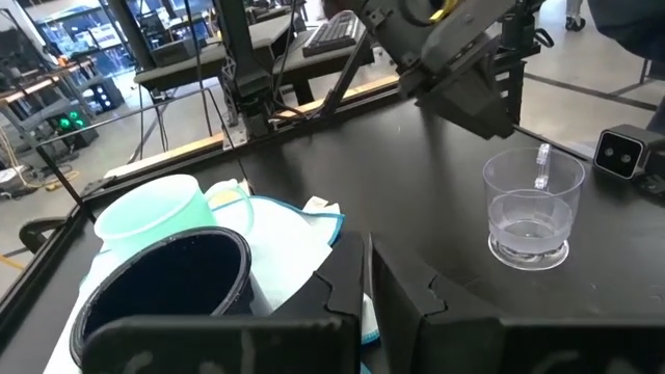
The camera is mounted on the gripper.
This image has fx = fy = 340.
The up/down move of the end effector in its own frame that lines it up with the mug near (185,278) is 8.6 centimeters down.
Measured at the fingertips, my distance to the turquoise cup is 22.3 centimeters.
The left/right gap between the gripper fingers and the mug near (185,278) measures 11.7 centimeters to the left.
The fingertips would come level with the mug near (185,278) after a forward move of 10.6 centimeters.
